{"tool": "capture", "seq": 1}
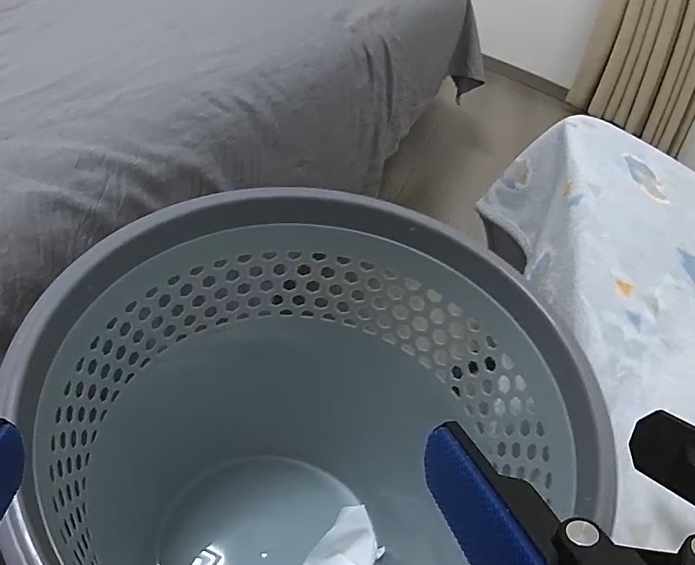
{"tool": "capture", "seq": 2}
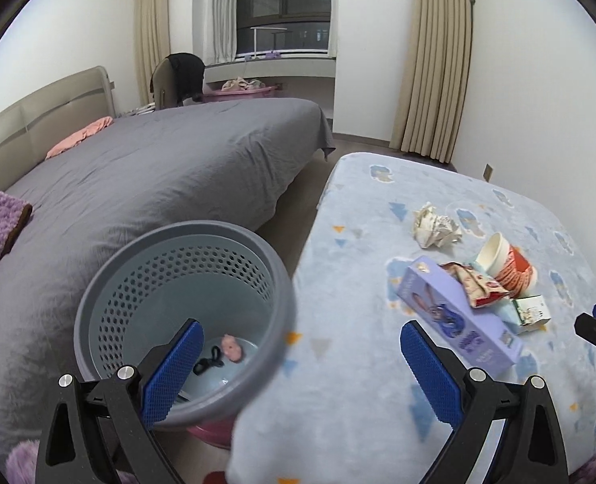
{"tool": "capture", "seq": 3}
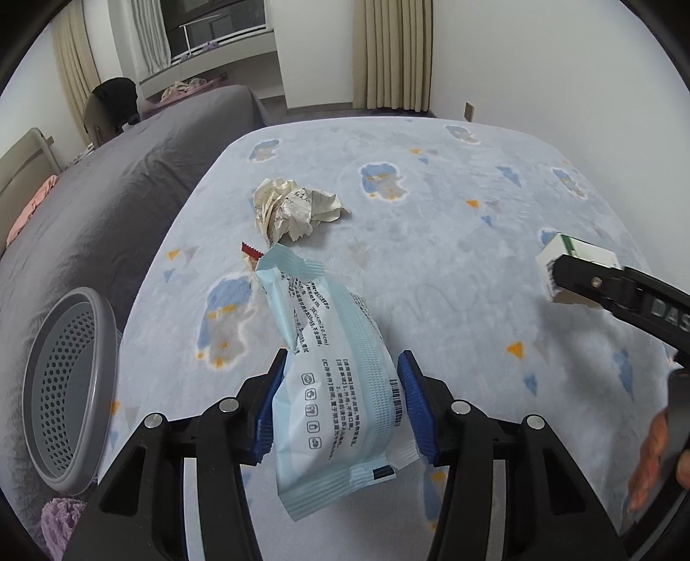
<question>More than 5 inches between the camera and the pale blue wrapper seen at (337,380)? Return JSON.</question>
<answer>{"value": false}</answer>
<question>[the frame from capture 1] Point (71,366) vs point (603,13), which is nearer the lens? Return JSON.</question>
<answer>{"value": "point (71,366)"}</answer>
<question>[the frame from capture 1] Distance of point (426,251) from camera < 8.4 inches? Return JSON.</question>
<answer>{"value": false}</answer>
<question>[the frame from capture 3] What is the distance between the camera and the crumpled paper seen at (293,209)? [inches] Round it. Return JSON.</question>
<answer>{"value_in": 8}</answer>
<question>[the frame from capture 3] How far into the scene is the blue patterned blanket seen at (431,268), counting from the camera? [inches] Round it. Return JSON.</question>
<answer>{"value_in": 9}</answer>
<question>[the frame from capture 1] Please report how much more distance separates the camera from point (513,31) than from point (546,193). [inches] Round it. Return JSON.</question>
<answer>{"value_in": 52}</answer>
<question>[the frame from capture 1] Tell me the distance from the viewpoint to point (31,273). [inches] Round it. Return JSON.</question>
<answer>{"value_in": 9}</answer>
